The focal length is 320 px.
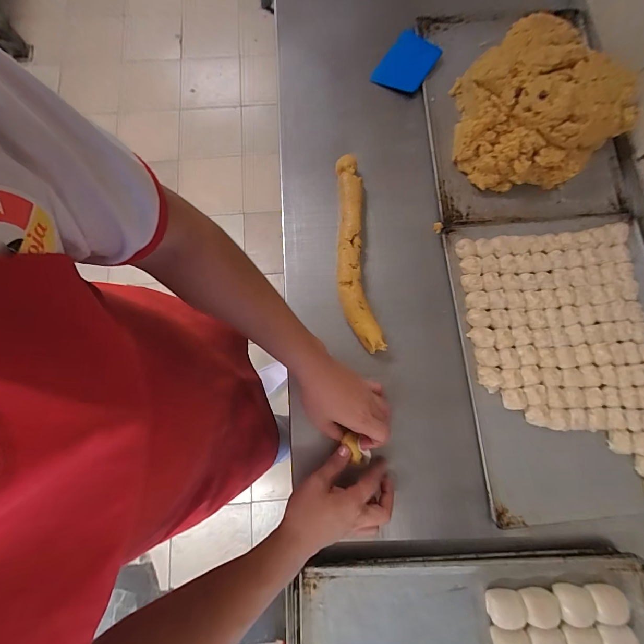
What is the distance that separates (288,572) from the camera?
34.9cm

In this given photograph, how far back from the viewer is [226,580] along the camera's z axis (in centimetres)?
34.4

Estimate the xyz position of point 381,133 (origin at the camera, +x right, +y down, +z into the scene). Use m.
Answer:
(0.111, -0.352, 0.589)

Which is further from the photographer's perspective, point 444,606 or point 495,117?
point 495,117

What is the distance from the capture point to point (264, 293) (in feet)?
1.219

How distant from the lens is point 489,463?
483mm

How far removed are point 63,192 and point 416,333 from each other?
1.531 ft

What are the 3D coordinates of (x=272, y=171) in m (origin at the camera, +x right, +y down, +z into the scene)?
(-0.240, -0.743, 1.566)

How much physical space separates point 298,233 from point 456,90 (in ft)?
1.349

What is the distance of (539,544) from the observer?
45.9cm

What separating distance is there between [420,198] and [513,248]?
0.175m

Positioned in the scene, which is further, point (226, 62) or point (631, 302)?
point (226, 62)

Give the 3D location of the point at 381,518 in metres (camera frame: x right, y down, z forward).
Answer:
(0.076, 0.248, 0.418)

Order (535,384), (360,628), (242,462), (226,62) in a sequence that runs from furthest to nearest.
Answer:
(226,62) → (242,462) → (535,384) → (360,628)

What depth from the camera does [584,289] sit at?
0.515 meters

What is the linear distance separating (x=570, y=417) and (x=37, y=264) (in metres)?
0.626

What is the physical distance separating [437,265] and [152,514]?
49.4 cm

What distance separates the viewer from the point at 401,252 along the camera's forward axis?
0.546 meters

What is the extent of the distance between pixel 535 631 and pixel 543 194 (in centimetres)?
64.9

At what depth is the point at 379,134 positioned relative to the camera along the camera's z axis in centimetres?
59.1

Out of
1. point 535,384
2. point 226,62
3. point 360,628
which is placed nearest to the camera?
point 360,628

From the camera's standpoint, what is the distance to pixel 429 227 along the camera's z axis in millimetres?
551

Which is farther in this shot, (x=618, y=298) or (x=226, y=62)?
(x=226, y=62)
